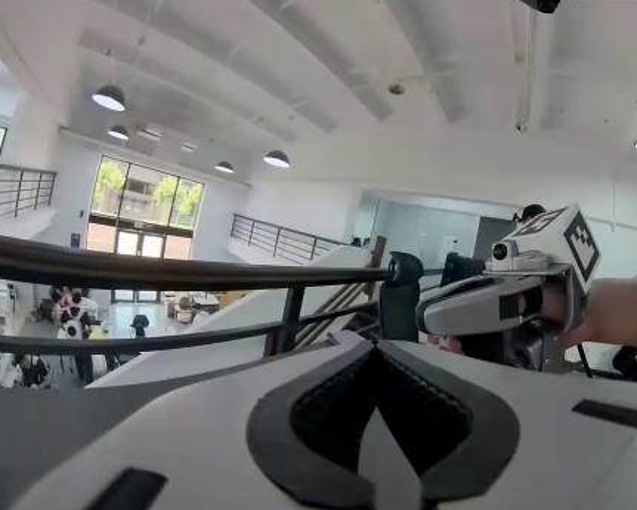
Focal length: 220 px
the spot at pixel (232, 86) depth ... 394 centimetres
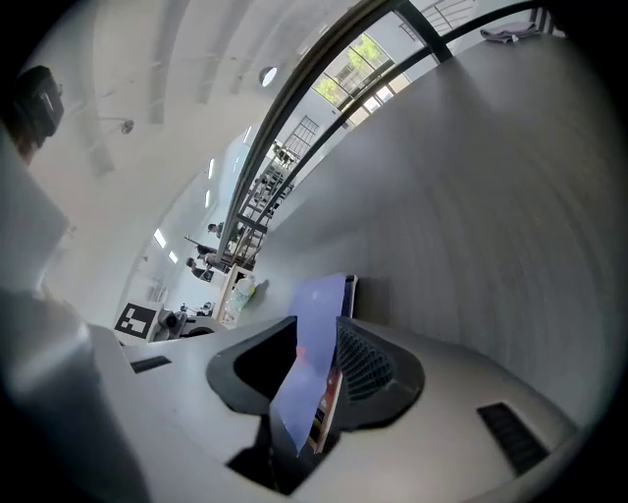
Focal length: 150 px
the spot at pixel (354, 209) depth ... 25 centimetres
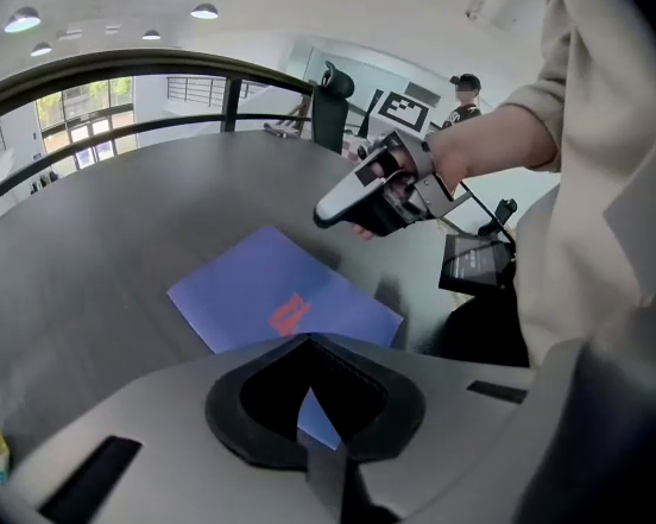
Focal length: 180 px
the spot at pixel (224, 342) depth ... 16 centimetres
